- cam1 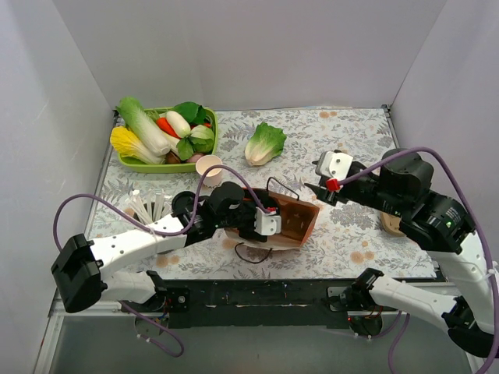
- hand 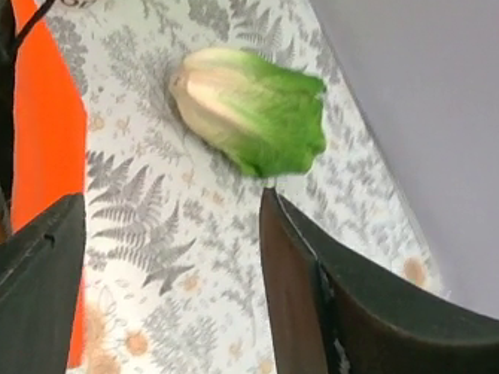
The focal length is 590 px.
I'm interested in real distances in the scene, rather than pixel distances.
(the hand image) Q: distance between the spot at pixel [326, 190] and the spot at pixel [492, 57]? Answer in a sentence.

The 3D distance between the spot at pixel [326, 190] and the spot at pixel [492, 57] comes to 9.5 in.

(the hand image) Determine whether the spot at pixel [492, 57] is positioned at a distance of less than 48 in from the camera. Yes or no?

Yes.

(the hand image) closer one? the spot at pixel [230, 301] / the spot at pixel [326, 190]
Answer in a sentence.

Of the spot at pixel [326, 190] and the spot at pixel [230, 301], the one nearer the lens is the spot at pixel [230, 301].

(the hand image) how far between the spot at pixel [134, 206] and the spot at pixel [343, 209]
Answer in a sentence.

The vector from the spot at pixel [134, 206] to the spot at pixel [343, 209] has a length of 11.2 in.

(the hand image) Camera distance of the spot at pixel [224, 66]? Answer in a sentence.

The spot at pixel [224, 66] appears at a camera distance of 22.8 in.

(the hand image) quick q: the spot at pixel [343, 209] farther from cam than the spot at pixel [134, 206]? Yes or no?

Yes.

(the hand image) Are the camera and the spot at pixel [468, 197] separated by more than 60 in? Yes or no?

No.

